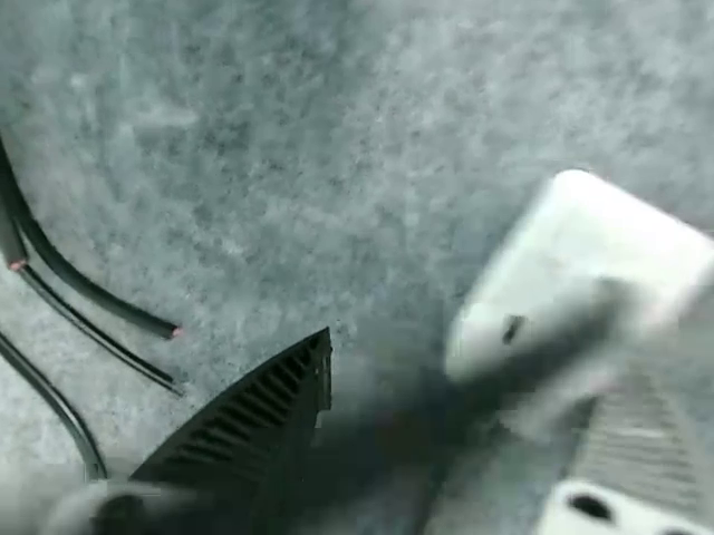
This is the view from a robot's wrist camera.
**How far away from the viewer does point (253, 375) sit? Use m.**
Maybe 0.108 metres.

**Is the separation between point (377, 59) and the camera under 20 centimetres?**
Yes.

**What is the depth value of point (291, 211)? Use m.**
The camera is 0.122 metres from point (291, 211).

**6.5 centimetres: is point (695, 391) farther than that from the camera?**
Yes.

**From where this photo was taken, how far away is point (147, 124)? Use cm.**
Point (147, 124) sits about 12.7 centimetres away.

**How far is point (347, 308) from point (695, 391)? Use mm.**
That's roughly 77 millimetres.

